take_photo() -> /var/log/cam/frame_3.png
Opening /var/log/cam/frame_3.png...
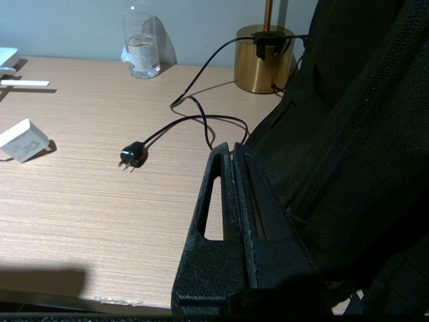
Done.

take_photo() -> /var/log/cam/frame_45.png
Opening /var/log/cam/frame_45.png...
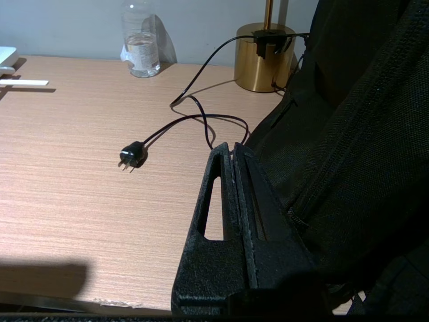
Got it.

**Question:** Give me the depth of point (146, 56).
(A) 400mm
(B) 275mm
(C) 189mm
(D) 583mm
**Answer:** (D) 583mm

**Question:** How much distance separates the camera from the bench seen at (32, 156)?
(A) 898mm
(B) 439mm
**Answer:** (B) 439mm

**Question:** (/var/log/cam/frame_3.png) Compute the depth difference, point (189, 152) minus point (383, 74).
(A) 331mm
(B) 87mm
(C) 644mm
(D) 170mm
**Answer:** (A) 331mm

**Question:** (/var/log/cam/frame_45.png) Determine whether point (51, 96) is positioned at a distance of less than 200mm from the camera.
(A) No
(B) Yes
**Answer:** (A) No

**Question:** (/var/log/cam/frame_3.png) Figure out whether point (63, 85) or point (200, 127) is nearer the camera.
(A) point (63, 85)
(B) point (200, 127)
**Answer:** (B) point (200, 127)

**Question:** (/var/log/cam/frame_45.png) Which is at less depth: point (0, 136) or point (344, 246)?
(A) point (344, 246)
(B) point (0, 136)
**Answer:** (A) point (344, 246)

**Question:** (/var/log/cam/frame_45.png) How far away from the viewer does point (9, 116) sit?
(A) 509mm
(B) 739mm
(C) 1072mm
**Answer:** (A) 509mm

